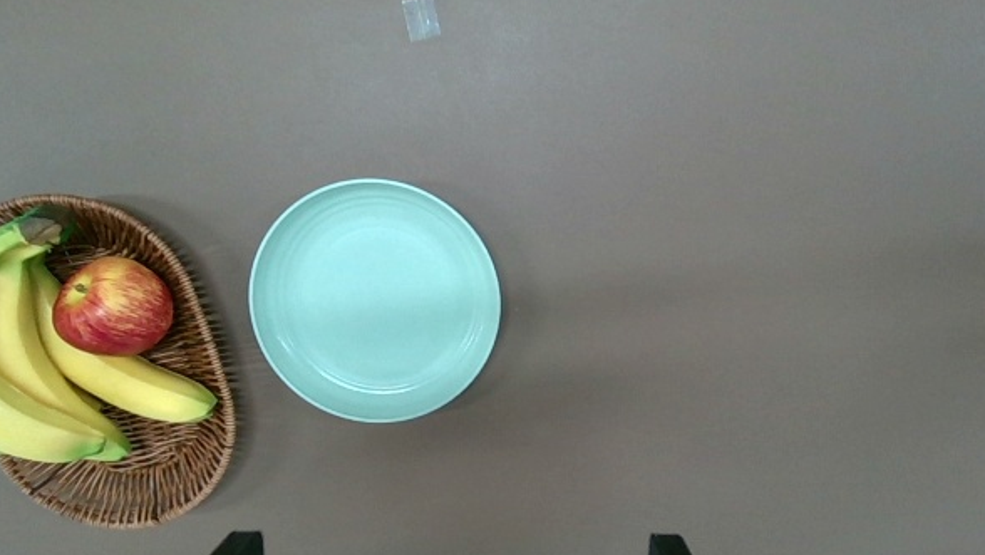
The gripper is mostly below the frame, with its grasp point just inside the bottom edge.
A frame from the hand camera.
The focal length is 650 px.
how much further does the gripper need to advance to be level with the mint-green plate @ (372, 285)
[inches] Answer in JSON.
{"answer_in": 14.6}
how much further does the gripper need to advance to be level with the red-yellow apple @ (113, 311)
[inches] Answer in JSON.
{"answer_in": 11.8}
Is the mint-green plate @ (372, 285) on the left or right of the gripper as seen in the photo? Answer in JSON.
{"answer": "left"}
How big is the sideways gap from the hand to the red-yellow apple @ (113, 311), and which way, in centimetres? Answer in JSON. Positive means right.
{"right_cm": -26.6}
